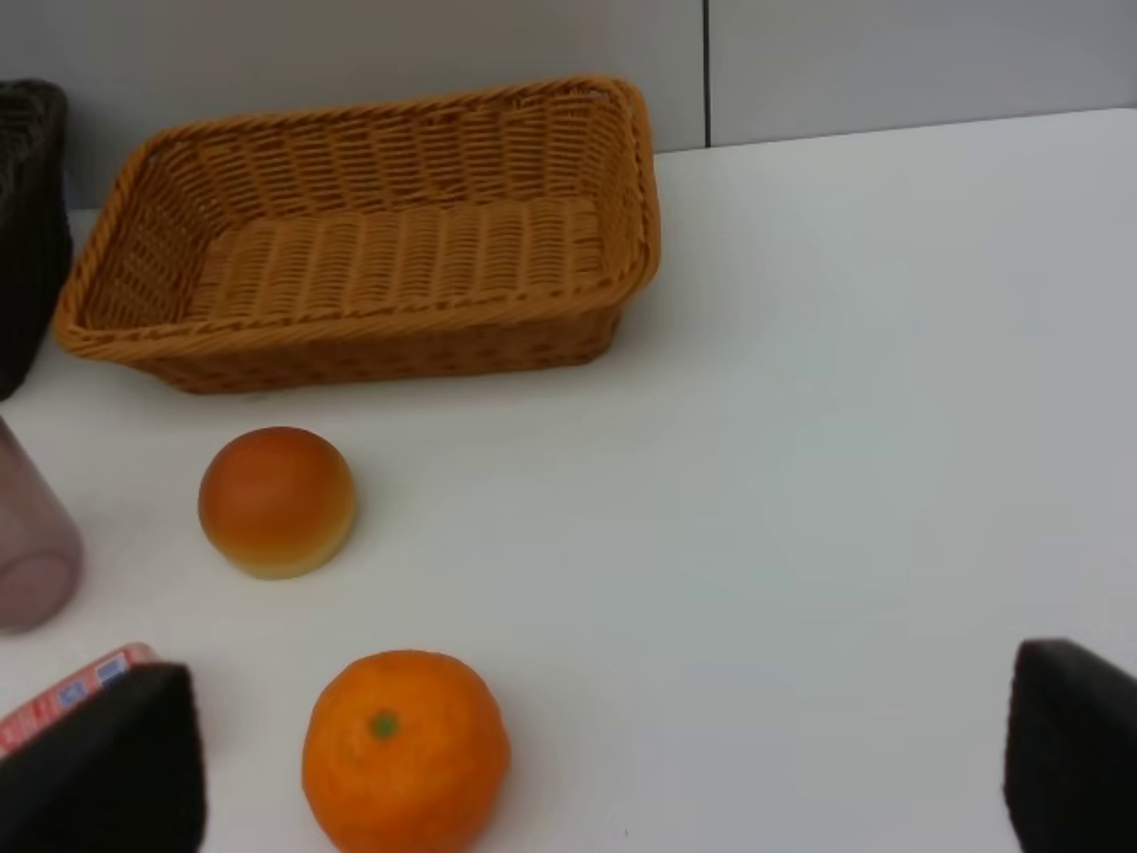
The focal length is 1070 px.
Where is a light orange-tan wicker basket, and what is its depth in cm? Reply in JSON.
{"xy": [357, 347], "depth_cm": 51.9}
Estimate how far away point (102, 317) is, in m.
0.535
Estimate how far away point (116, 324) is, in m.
0.544
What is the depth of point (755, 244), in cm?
60.3
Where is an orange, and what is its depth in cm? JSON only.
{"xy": [405, 756], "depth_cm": 35.5}
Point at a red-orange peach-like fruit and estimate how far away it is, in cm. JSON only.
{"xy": [276, 503], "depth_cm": 44.9}
